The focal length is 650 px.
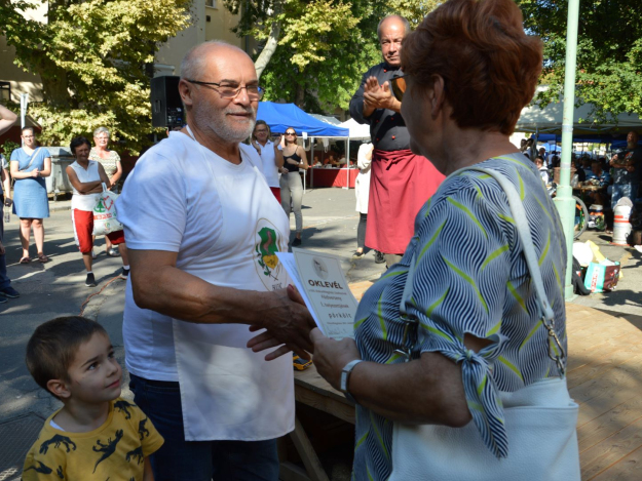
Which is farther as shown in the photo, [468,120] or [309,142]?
[309,142]

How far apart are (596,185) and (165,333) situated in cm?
1454

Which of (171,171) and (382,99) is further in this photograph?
(382,99)

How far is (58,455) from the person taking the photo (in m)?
2.11

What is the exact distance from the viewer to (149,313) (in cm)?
206

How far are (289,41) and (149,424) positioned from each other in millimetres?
24495

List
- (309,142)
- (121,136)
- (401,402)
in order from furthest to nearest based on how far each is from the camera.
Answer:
(309,142), (121,136), (401,402)

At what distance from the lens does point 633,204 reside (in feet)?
42.8

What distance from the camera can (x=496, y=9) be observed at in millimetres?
1285

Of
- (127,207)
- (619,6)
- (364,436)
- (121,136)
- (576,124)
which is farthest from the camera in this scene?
(121,136)

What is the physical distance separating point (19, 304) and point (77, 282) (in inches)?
45.7

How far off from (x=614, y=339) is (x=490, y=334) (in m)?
3.72

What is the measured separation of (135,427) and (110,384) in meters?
0.17

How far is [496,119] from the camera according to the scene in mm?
1338

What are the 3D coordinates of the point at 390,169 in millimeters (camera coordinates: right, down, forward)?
(419, -425, 3893)

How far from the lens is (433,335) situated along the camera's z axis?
3.81ft

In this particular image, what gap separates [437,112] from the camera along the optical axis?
135cm

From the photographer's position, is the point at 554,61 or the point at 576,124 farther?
the point at 576,124

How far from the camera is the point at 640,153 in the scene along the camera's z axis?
43.4ft

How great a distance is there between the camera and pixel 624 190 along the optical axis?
13.2 m

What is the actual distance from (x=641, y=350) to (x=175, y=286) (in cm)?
346

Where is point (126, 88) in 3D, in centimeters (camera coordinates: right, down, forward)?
(-621, -486, 2069)

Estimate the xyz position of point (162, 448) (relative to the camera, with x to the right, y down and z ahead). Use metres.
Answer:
(-0.54, 0.71, 2.20)
